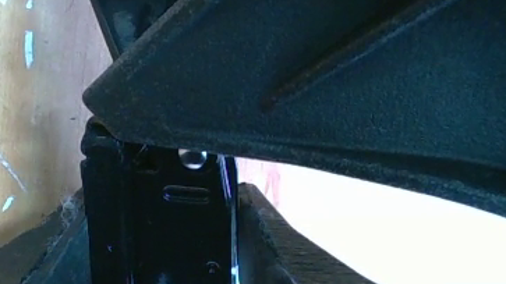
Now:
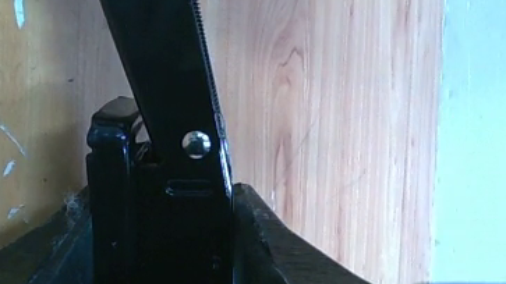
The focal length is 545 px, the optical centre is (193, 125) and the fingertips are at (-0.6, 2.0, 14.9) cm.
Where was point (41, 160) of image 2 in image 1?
[40, 195]
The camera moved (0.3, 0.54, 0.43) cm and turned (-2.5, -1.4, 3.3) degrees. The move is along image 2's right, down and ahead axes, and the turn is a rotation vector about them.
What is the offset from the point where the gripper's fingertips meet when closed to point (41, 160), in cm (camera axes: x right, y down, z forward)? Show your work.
In image 1: (40, 195)
Lens distortion: small
With the camera's turn undone = (40, 195) rotated by (2.5, 1.4, -3.3) degrees = (59, 179)
Parallax in y = 179 - 160 = 19 px
Pixels from centre = 179 - 125 = 54 px
Depth = (focal length * move down - pixels from centre * move ahead) / parallax = (545 * 0.54 - 54 * 0.43) / 19 = (294.3 - 23.22) / 19 = 271.08 / 19 = 14.3 cm
Right of the camera = (x - centre x) * depth / focal length = (41 - 193) * 14.3 / 545 = -4.0 cm
Down from the camera = (y - centre y) * depth / focal length = (160 - 125) * 14.3 / 545 = 0.9 cm
Offset = (right, down, depth) - fingertips = (-4.0, 0.9, 14.3) - (-0.6, 2.0, 14.9) = (-3.4, -1.1, -0.6) cm
Between the fingers? maybe
